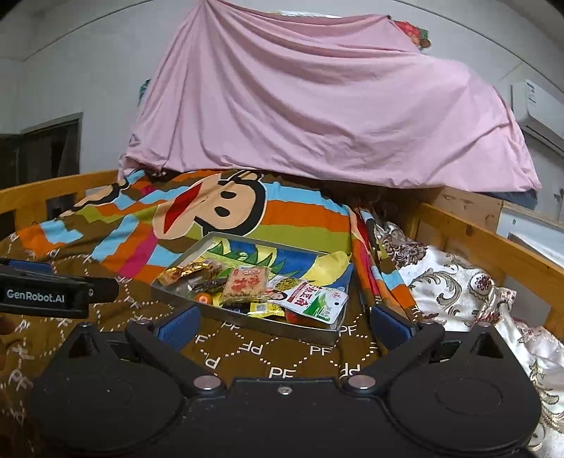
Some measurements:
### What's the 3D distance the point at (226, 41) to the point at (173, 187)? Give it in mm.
683 millimeters

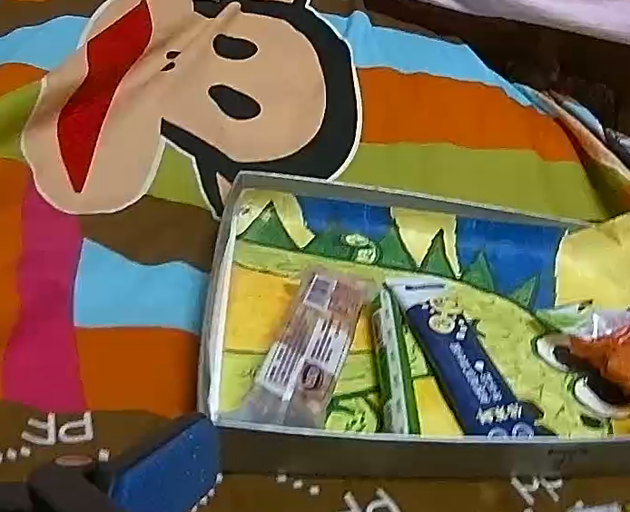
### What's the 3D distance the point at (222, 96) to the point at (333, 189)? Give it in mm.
128 millimeters

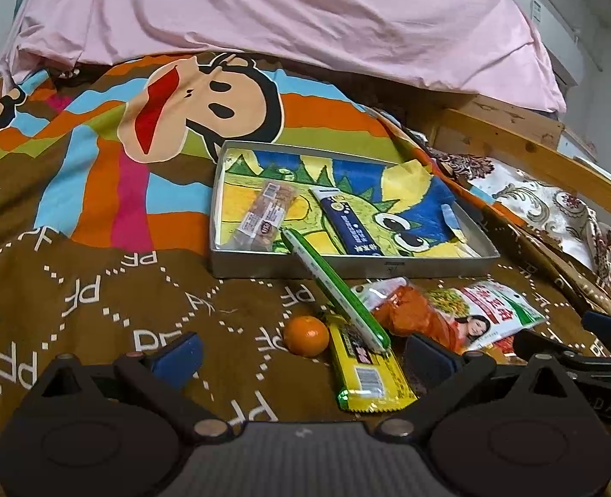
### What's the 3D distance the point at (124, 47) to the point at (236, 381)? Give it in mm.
735 millimeters

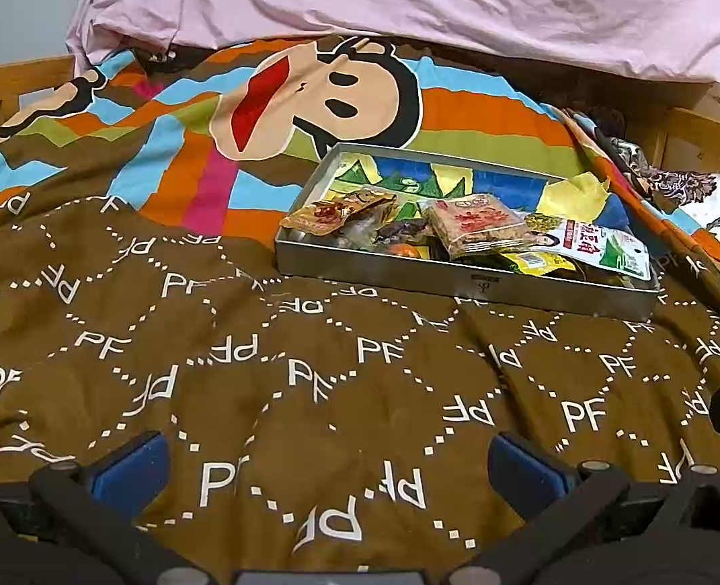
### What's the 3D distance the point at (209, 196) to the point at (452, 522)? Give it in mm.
395 millimeters

